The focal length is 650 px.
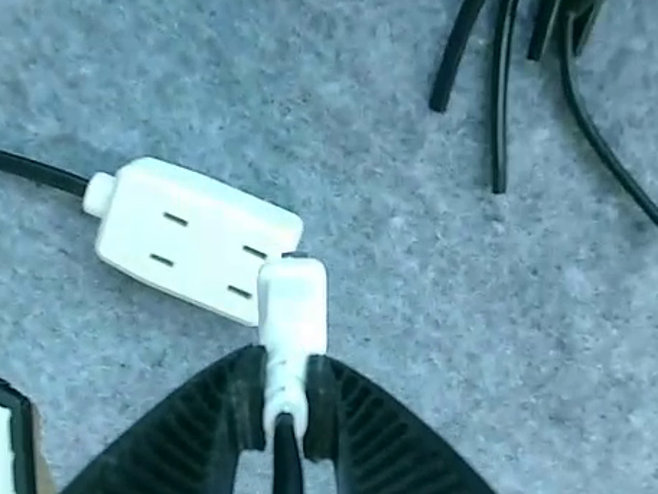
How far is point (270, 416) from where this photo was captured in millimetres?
116

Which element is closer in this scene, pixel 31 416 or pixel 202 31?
pixel 202 31

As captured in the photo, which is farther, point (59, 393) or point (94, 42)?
point (59, 393)

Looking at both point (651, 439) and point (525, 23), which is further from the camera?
point (651, 439)

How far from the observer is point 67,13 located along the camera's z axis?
0.168 metres

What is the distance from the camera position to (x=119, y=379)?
0.200m

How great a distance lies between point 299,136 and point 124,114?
0.155 feet

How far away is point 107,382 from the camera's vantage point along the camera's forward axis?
200mm

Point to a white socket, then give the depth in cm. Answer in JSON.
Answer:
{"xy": [196, 239], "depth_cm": 16.7}

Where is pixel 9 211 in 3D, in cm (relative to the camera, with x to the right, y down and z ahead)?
(-9.0, -1.0, 18.5)

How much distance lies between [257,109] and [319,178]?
2.5cm

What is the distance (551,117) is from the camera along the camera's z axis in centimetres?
17.3

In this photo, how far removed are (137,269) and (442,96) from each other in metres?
0.091

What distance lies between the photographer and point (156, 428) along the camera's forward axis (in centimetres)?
10.2

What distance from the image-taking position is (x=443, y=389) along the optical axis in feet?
0.647

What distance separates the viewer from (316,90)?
0.172 m

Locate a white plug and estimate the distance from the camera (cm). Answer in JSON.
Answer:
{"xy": [290, 312], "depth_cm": 13.3}

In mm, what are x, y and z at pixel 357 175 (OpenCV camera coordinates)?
(8, -20, 179)
